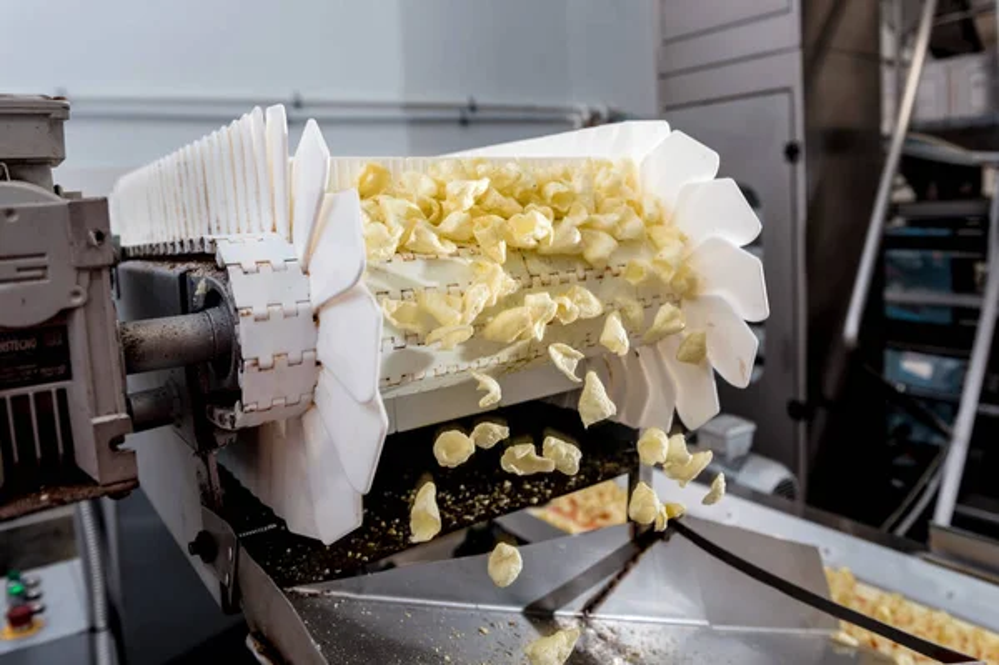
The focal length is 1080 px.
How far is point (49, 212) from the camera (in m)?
0.62
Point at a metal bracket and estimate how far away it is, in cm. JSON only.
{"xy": [218, 555], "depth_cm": 78.3}
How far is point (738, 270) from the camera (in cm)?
84.8
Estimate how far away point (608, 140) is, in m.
0.94
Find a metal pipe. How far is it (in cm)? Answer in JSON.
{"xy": [175, 340], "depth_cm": 69.3}
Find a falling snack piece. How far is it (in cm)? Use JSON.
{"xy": [425, 515], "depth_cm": 74.7}
